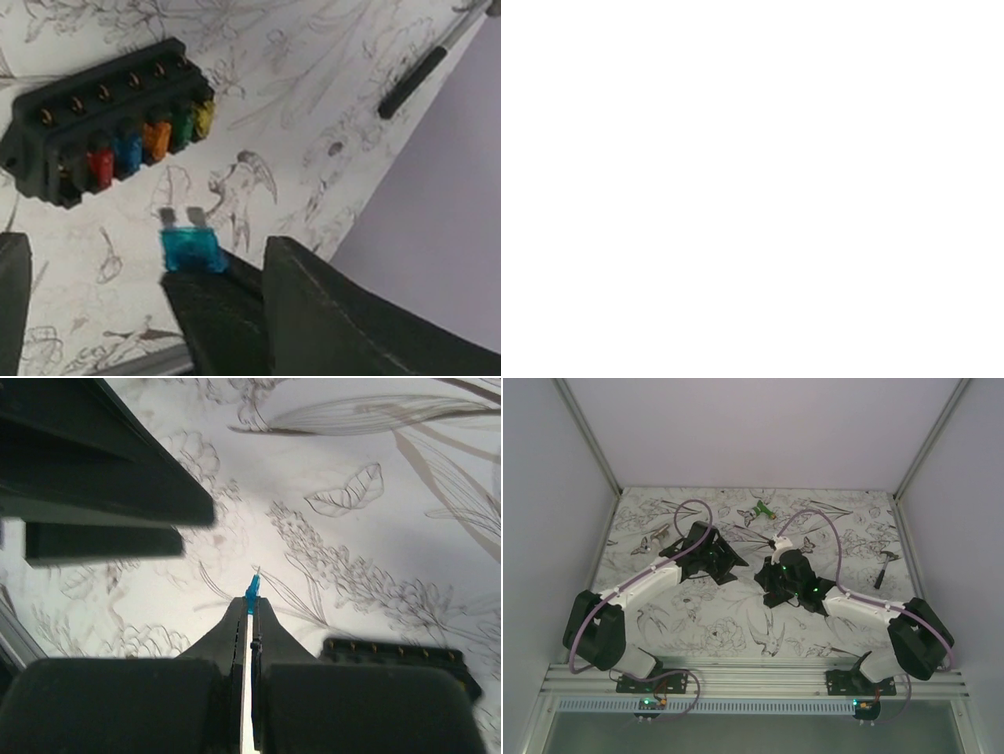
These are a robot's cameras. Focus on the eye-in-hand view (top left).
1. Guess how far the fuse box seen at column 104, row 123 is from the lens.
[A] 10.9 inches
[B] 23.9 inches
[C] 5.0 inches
A
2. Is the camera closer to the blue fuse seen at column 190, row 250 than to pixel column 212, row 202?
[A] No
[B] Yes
B
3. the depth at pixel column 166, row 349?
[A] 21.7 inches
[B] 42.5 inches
A
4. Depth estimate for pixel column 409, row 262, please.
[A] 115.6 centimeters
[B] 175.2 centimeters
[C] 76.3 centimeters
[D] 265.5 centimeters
C
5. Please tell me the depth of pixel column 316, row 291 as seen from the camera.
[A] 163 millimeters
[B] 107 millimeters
B
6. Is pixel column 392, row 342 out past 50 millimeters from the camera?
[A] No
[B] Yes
B
